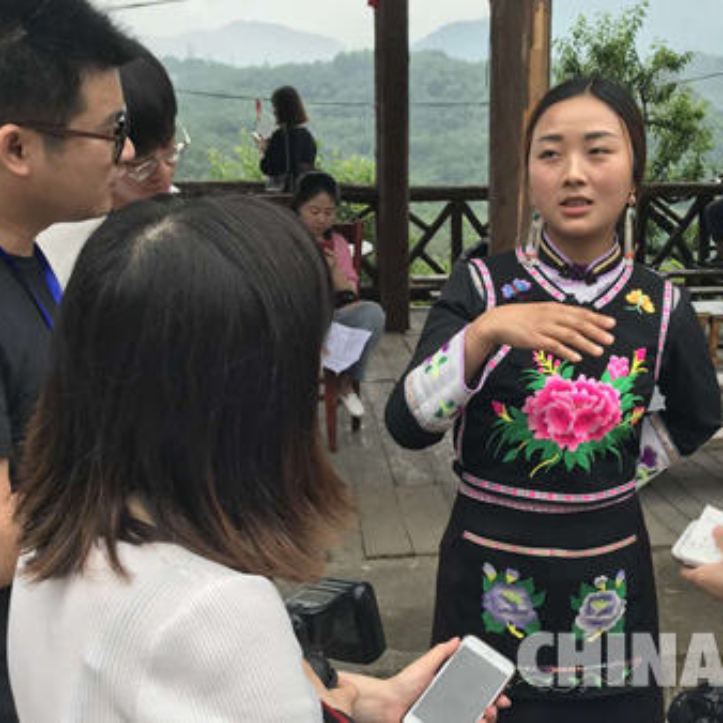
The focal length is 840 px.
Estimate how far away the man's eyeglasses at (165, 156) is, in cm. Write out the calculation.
Edges: (136, 180), (189, 134)
Real size ≈ 16.1 cm
Size in pixels = √((189 - 136)² + (180 - 134)²) = 70 px
Depth = focal length · real size / size in pixels = 840 · 16.1 / 70 = 193.2 cm
